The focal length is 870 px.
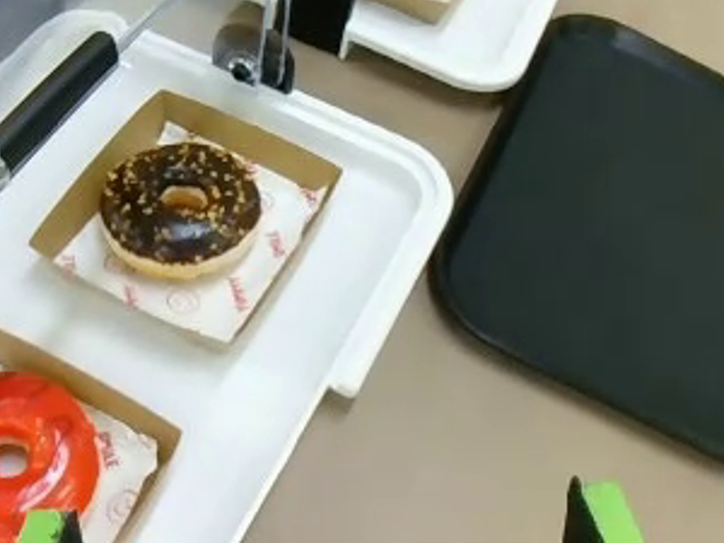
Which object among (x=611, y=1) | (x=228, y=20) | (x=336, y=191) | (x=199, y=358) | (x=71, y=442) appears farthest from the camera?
(x=611, y=1)

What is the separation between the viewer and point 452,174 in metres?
0.586

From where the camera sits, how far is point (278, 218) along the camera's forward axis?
529mm

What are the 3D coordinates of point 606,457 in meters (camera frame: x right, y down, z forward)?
(0.144, 0.107, 0.487)

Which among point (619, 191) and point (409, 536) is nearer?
point (409, 536)

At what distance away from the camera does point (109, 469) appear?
0.411 meters

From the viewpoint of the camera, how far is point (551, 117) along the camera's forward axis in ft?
2.061

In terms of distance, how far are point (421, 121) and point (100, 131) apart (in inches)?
8.77

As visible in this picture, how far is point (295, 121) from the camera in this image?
56.1cm

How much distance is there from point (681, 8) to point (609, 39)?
121 millimetres

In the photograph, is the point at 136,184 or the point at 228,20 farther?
the point at 228,20

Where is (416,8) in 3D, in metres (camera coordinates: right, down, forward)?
(0.044, -0.204, 0.655)

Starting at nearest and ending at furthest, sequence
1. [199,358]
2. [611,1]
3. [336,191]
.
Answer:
1. [199,358]
2. [336,191]
3. [611,1]

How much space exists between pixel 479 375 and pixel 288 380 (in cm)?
11.3

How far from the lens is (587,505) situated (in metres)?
0.129

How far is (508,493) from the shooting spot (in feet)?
1.519

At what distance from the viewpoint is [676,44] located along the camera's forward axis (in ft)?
2.360

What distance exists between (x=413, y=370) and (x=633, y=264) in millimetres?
179

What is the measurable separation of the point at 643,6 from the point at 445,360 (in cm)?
43.2

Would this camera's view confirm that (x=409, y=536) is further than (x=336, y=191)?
No

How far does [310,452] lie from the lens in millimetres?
456

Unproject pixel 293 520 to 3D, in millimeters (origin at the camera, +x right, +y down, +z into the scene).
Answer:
(-34, 127, 433)

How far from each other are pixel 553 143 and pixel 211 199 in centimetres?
25.9
